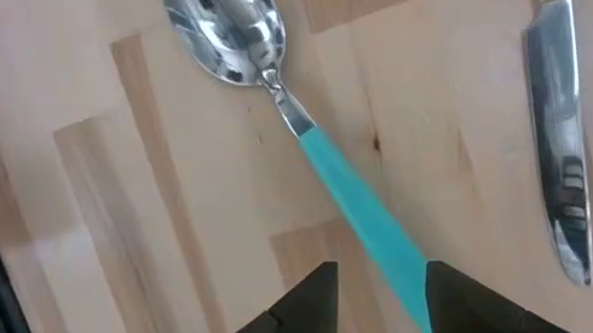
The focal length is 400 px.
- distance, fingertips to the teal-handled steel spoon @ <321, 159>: 2.3 inches.
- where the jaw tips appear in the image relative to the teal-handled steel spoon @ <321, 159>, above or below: Below.
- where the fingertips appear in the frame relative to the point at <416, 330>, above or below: Above.
